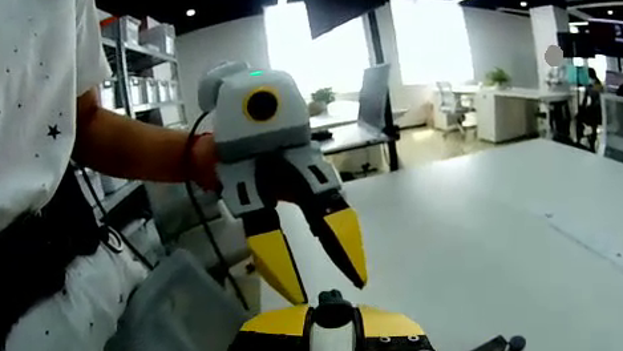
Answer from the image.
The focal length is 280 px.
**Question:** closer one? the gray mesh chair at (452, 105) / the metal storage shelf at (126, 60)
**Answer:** the metal storage shelf

